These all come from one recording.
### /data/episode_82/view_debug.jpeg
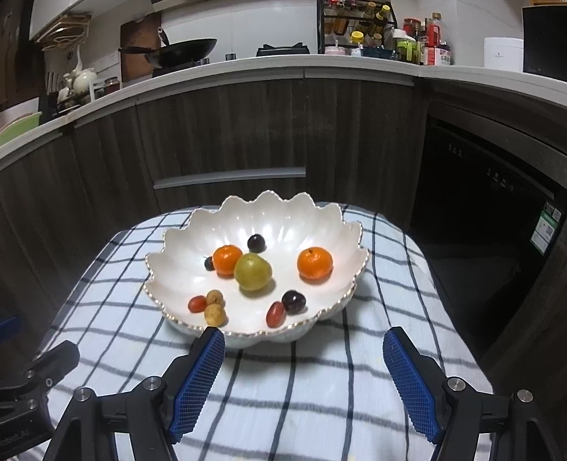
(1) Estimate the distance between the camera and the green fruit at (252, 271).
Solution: Approx. 0.310 metres.
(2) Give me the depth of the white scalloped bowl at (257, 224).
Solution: Approx. 0.432 metres.
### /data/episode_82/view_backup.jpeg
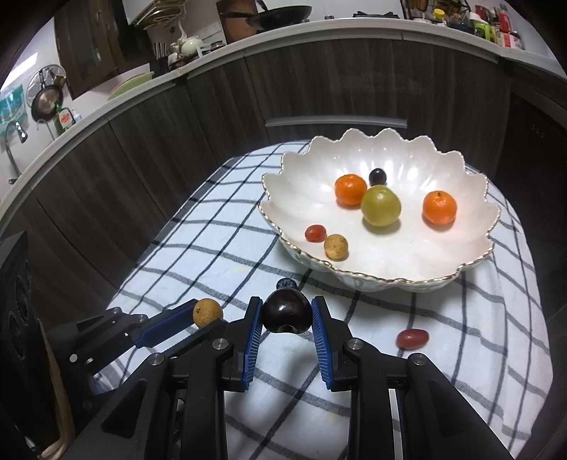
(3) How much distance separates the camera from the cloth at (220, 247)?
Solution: Approx. 0.287 metres.
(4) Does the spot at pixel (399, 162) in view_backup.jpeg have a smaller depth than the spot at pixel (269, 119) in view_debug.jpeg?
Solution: Yes.
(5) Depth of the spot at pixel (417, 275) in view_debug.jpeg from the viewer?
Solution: Approx. 0.330 metres.
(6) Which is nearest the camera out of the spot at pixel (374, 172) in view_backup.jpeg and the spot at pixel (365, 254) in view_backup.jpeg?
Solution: The spot at pixel (365, 254) in view_backup.jpeg.
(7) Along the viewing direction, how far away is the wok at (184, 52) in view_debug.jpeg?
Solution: Approx. 0.836 metres.
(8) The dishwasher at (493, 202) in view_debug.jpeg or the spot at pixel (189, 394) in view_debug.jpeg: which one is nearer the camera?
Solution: The spot at pixel (189, 394) in view_debug.jpeg.
